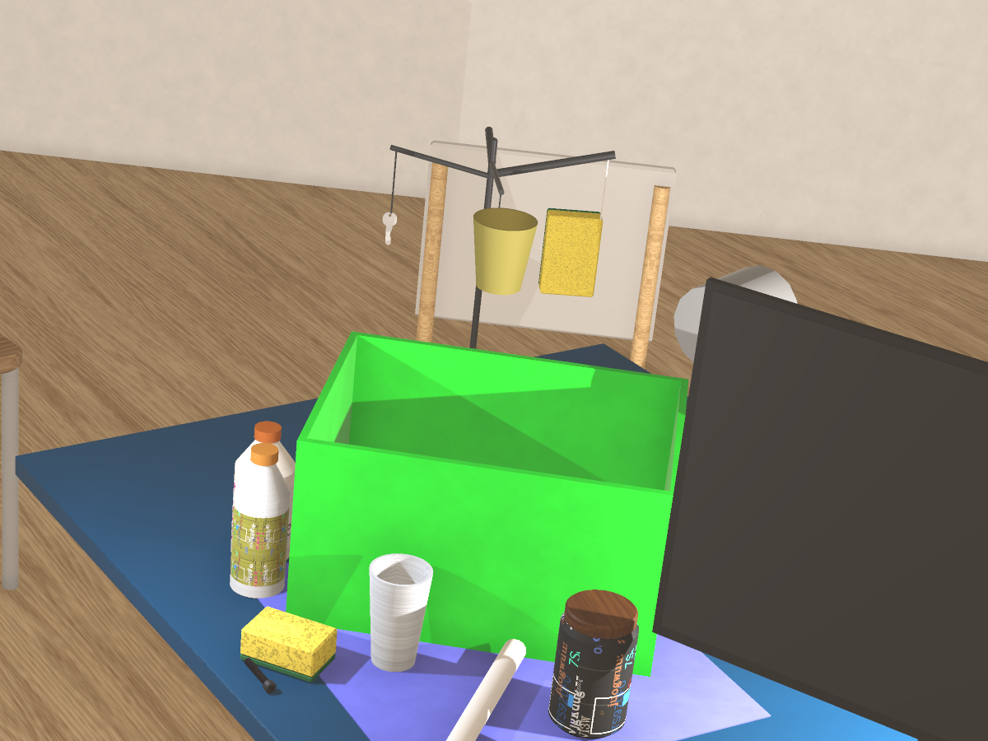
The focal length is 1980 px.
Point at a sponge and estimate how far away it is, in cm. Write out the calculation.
Position in the image: (288, 644)
Endpoints: (242, 629), (333, 658)
Apparent size = sqrt((333 - 242)^2 + (658 - 629)^2) = 96 px
Real size ≈ 10.0 cm
Depth = focal length * real size / apparent size = 1980 * 10.0 / 96 = 206.2 cm
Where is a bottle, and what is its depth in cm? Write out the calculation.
Position in the image: (260, 526)
Endpoints: (256, 598), (265, 443)
Apparent size = sqrt((265 - 256)^2 + (598 - 443)^2) = 155 px
Real size ≈ 17.8 cm
Depth = focal length * real size / apparent size = 1980 * 17.8 / 155 = 227.4 cm
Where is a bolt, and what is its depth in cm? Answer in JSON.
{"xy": [260, 676], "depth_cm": 204.1}
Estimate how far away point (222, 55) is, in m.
5.51
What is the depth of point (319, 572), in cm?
212.5
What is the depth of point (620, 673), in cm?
198.0
